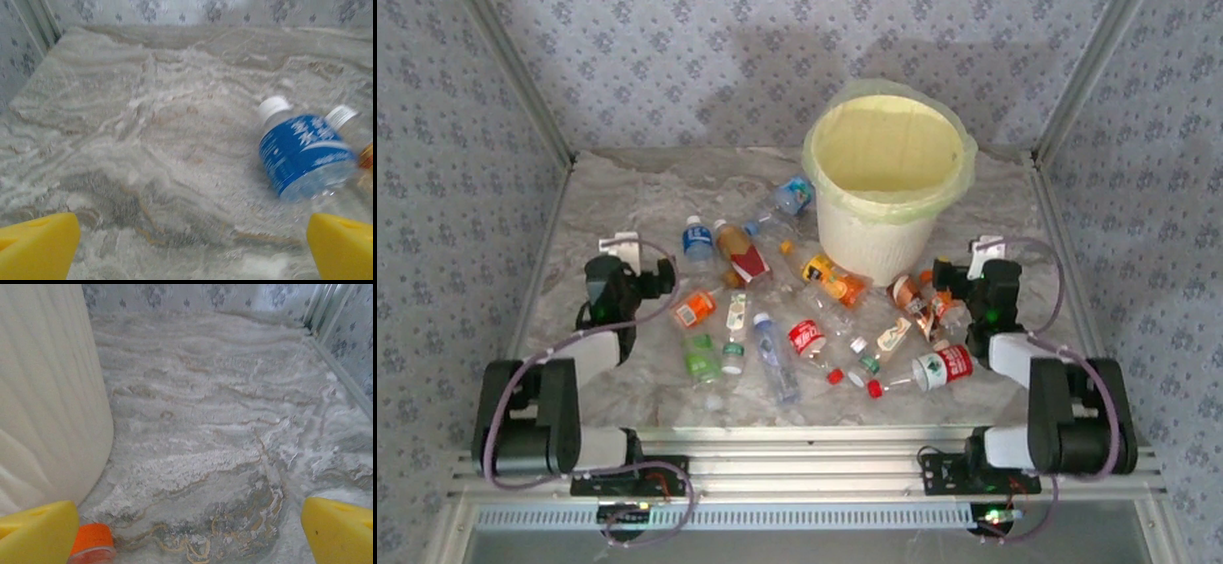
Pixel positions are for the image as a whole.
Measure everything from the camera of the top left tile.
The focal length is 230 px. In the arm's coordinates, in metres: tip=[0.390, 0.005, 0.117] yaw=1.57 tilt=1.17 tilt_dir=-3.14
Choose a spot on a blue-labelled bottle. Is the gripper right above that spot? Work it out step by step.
Blue-labelled bottle: at (306, 157)
Where the gripper would land: (193, 276)
Offset right in the picture ~ 0.081 m
Offset up in the picture ~ 0.064 m
Picture right, in the arm's axes = (cos(yaw), sin(yaw)) = (cos(1.57), sin(1.57)) = (0.001, 1.000)
Picture up, in the arm's axes = (-sin(yaw), cos(yaw)) = (-1.000, 0.001)
Move = offset right * picture right + offset up * picture up = 0.081 * (0.001, 1.000) + 0.064 * (-1.000, 0.001) = (-0.064, 0.081) m
Target = tip + move = (0.390, 0.005) + (-0.064, 0.081) = (0.326, 0.086) m
Distance to move = sqrt((-0.064)**2 + 0.081**2) = 0.103 m
Lined up (within 0.02 m)? 0.103 >= 0.02, so no
